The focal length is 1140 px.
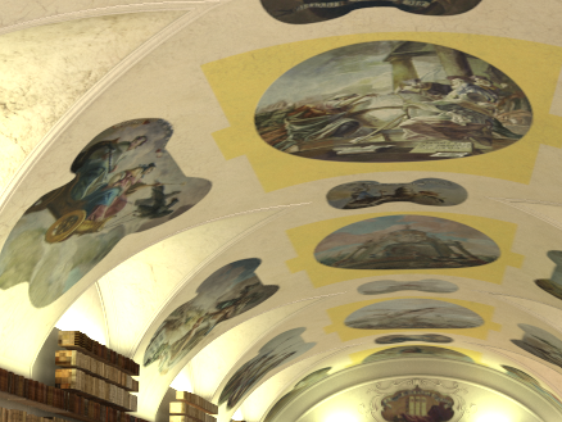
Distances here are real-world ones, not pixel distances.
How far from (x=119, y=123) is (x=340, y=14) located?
316cm

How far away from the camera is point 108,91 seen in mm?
13382

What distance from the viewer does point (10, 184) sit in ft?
45.6

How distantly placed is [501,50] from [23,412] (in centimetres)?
780

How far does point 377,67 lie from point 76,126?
3.81 meters

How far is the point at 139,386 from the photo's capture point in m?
23.0

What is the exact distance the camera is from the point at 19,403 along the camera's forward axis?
16665 millimetres

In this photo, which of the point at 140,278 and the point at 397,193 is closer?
the point at 397,193

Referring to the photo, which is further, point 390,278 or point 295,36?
point 390,278

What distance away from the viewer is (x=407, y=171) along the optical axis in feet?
60.8

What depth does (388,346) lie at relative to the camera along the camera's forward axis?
3623 centimetres

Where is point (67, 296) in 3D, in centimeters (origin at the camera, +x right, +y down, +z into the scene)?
(-329, 132, 1742)

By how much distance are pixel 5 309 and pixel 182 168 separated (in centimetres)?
320

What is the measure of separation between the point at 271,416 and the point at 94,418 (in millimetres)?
20078

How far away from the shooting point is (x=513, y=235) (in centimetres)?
2131

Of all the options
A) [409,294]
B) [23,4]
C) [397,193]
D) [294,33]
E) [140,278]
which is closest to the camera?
[23,4]

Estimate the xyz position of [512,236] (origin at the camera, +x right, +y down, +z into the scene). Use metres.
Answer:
(4.35, 0.49, 21.43)

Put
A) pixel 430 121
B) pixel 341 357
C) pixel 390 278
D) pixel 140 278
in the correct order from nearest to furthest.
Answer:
pixel 430 121
pixel 140 278
pixel 390 278
pixel 341 357

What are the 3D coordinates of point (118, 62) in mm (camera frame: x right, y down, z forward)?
(-1825, -1663, 12947)

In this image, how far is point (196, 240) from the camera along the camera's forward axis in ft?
67.2

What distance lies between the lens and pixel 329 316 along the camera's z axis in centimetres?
2960

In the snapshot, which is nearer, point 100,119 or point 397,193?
point 100,119

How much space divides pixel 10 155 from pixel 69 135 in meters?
0.75
